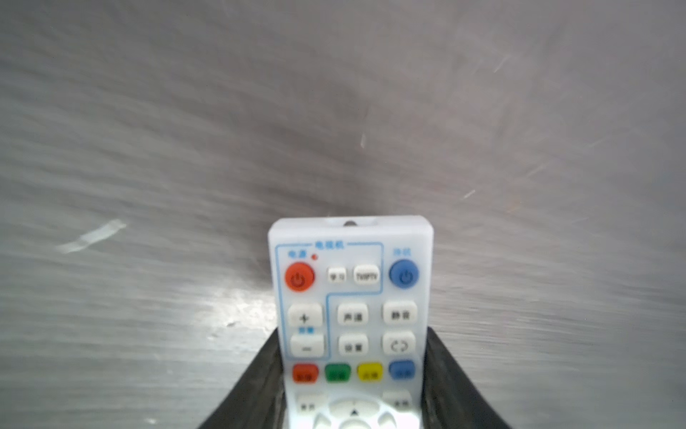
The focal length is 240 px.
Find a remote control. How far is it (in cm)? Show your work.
Pixel: (351, 267)
Edge pixels: (278, 322), (427, 322)
Size in pixels = 427 - 278 = 149 px
Physical size ~ 4.7 cm
Distance = focal length * physical size / size in pixels = 240 * 4.7 / 149 = 7.6 cm
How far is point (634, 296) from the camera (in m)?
0.201
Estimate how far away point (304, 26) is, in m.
0.097
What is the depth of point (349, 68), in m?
0.105
